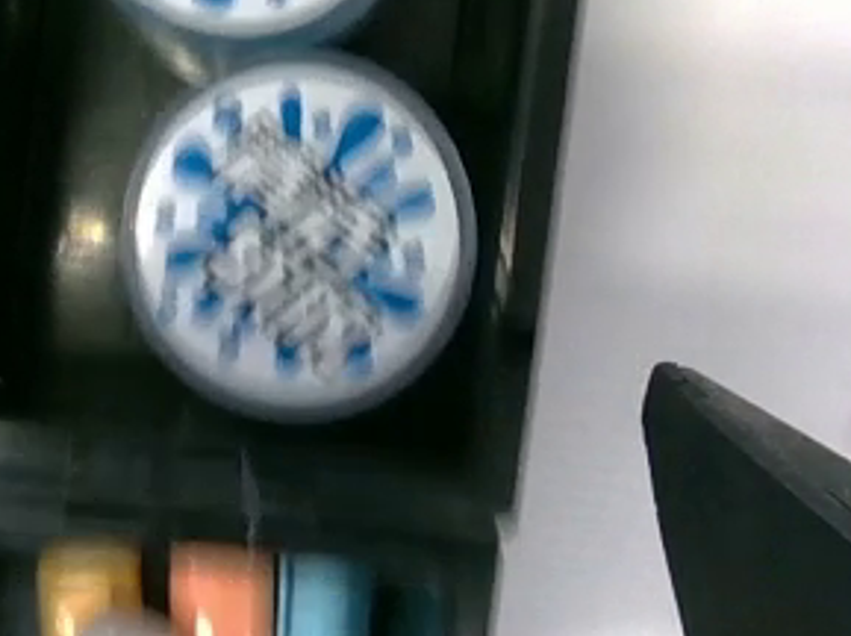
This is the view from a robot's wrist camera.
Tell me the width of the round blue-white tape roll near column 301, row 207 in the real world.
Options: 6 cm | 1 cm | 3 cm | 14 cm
6 cm
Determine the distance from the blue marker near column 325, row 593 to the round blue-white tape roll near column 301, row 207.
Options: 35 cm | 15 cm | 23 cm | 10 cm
10 cm
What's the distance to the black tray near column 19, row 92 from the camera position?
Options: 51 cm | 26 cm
26 cm
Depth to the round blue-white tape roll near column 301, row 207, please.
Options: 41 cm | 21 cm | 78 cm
21 cm
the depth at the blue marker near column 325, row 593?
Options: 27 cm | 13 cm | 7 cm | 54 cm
27 cm
